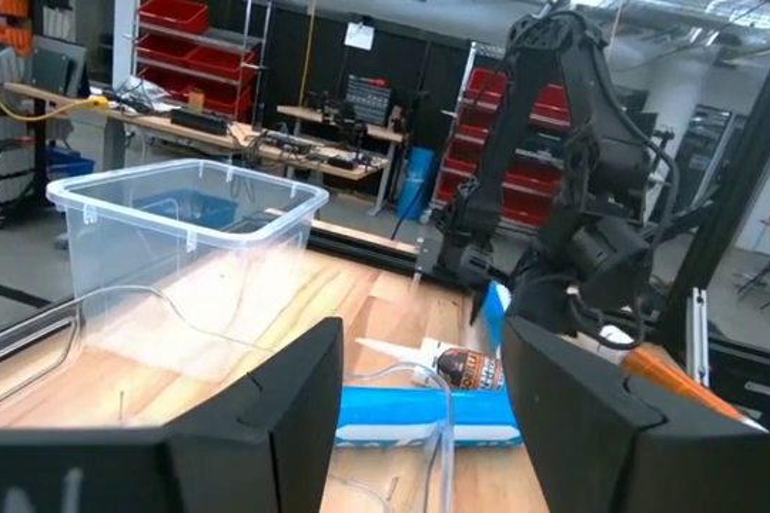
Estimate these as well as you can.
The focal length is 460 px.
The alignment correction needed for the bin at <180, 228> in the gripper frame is 0.166 m left and 0.041 m down.
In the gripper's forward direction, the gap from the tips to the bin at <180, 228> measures 0.242 m.
